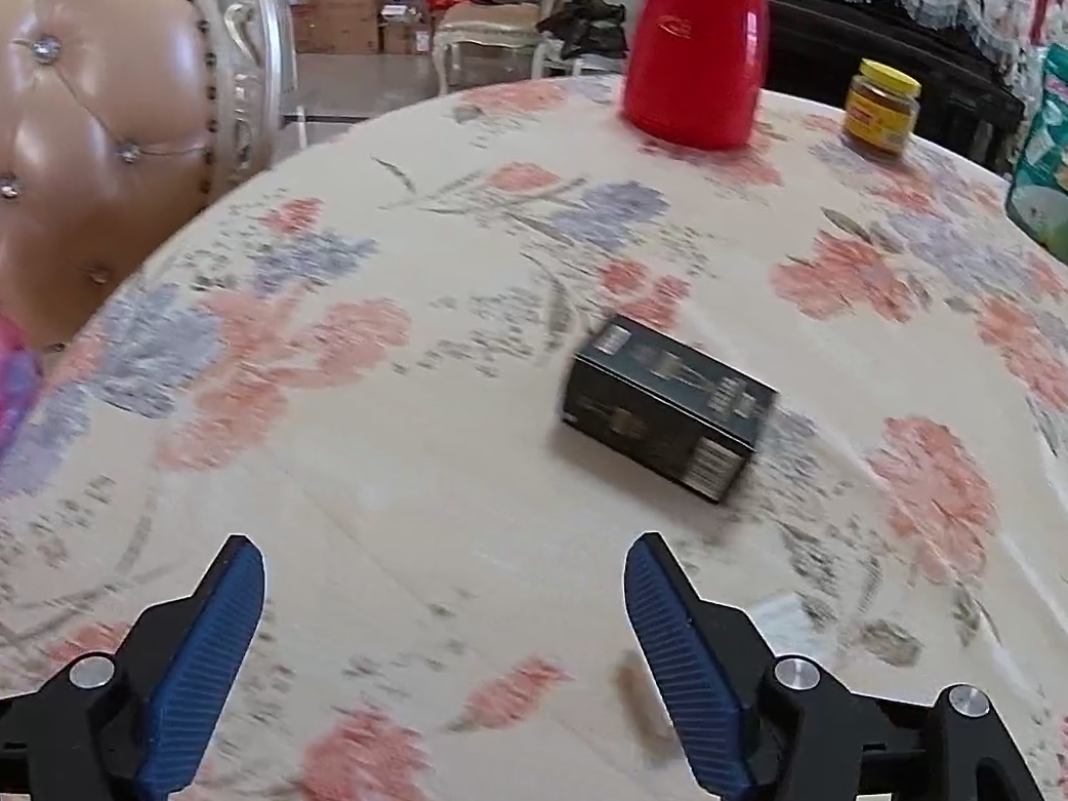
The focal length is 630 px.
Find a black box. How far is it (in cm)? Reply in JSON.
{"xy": [670, 407], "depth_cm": 23.4}
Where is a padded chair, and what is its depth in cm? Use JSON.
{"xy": [30, 103], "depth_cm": 42.1}
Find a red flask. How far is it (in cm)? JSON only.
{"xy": [696, 31], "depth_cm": 46.5}
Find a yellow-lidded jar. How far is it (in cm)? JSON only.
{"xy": [882, 108], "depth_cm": 53.9}
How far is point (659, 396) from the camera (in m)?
0.237
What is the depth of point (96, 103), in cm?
45.0
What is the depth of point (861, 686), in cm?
18.0
